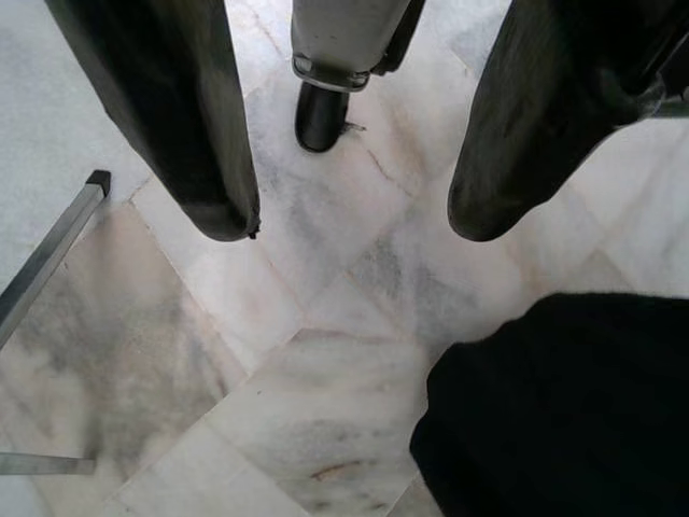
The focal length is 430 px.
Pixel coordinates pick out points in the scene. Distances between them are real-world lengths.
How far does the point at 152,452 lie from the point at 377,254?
1.499ft

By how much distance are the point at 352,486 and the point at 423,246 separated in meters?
0.404

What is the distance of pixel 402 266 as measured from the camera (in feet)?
2.190

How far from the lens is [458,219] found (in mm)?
102

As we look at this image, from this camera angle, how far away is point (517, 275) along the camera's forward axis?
693 mm

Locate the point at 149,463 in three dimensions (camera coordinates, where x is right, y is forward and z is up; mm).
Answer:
(-301, 648, -301)

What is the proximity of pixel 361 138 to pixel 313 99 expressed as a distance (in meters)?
0.108

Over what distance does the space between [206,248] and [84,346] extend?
22.8cm

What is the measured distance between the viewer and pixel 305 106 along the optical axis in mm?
574

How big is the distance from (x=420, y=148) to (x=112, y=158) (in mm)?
445

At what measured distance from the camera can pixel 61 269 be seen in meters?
0.607

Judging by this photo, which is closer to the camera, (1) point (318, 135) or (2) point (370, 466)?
(1) point (318, 135)

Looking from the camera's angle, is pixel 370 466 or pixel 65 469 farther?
pixel 370 466

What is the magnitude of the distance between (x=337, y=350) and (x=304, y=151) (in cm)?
30.6

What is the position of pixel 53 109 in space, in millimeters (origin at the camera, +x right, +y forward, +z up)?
(-403, 583, 215)

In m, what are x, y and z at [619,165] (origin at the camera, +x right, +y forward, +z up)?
(0.447, 0.699, 0.165)

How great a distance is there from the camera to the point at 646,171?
70.7cm

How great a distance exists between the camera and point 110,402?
633mm

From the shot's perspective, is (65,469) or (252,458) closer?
(65,469)

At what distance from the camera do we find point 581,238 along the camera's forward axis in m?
0.701

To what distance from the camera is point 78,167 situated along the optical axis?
23.41 inches
